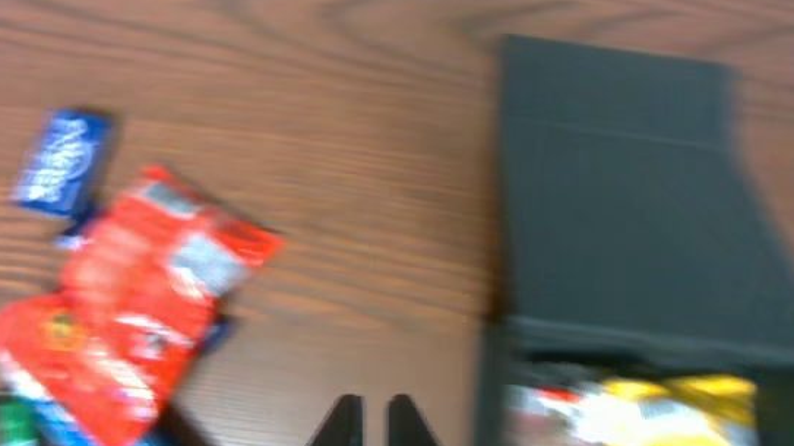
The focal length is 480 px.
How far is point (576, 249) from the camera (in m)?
0.304
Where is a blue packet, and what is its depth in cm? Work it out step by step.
Position in the image: (54, 183)
Edge pixels: (45, 214), (79, 112)
Size in the image = √((79 - 45)² + (214 - 112)²) = 108 px
Actual size ≈ 7.9 cm
Depth = focal length · actual size / size in the image = 480 · 7.9 / 108 = 35.1 cm
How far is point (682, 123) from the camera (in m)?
0.383
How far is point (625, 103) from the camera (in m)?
0.384
